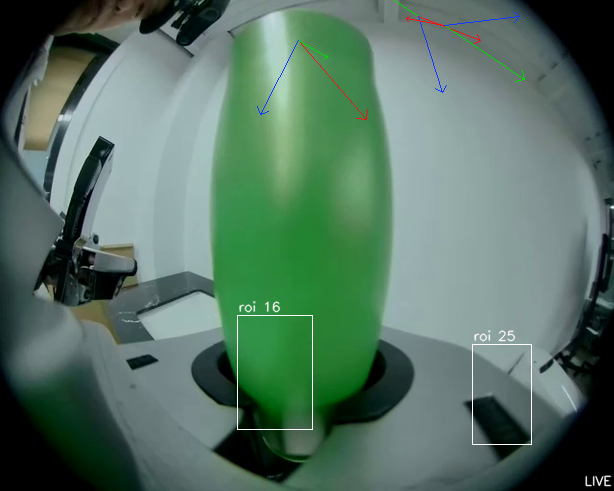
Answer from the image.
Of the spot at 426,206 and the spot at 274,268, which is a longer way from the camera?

the spot at 426,206

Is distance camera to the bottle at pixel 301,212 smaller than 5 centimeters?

yes

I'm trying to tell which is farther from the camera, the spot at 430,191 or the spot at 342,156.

the spot at 430,191

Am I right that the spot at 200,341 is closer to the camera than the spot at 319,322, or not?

no

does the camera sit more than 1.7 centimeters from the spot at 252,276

yes

